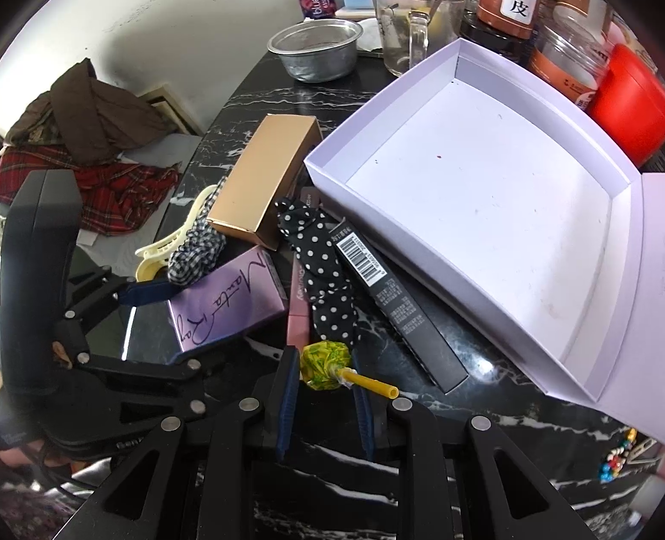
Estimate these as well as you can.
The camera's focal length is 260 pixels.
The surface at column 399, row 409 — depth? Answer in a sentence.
The surface at column 399, row 409 has a depth from the camera of 7.2 cm.
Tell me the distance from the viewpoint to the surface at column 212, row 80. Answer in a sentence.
As far as I can tell, the surface at column 212, row 80 is 48.7 cm from the camera.
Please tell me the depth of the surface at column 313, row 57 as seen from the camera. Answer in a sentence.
The camera sees the surface at column 313, row 57 at a depth of 18.6 cm.
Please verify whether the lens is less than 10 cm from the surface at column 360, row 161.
no
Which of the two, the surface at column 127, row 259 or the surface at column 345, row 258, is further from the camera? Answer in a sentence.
From the camera's viewpoint, the farther of the surface at column 127, row 259 and the surface at column 345, row 258 is the surface at column 127, row 259.
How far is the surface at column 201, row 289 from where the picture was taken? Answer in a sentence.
Seen from the camera, the surface at column 201, row 289 lies at a depth of 17.2 cm.
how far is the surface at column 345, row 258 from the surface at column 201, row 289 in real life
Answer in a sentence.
Going straight from the surface at column 201, row 289 to the surface at column 345, row 258 covers 10.5 cm.
